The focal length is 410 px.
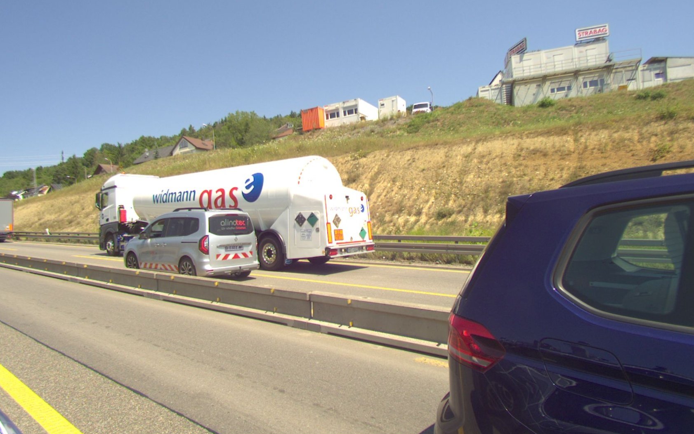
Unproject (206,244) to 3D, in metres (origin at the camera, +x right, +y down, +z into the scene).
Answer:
(-3.17, 0.60, 9.09)

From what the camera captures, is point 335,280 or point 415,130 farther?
point 415,130

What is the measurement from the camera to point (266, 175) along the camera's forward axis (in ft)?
41.1

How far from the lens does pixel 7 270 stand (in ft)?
45.2

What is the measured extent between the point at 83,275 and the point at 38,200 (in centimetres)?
7668

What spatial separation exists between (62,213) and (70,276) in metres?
51.5

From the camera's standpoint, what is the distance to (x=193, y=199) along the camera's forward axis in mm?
14526

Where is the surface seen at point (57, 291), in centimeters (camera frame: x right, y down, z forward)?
(-662, 165, 907)

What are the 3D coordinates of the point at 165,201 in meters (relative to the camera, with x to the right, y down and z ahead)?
(-7.15, -0.57, 15.82)

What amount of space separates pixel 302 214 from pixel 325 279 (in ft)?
6.70

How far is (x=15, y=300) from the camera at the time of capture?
25.6 ft

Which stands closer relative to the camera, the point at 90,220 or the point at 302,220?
the point at 302,220

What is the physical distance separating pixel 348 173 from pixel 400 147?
15683 mm

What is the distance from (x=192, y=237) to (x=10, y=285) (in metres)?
5.10

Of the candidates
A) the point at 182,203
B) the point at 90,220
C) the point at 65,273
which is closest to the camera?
the point at 65,273

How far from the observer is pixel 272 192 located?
1214cm

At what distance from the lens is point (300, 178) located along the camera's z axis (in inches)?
455

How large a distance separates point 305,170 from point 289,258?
247 centimetres

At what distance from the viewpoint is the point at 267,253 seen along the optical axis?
9.81 metres

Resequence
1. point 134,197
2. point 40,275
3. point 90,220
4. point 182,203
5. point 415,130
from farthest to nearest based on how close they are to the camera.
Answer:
point 90,220, point 415,130, point 134,197, point 182,203, point 40,275

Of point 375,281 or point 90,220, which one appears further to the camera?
point 90,220

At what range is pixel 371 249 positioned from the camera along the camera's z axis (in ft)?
38.5

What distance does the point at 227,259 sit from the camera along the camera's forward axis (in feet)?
29.1
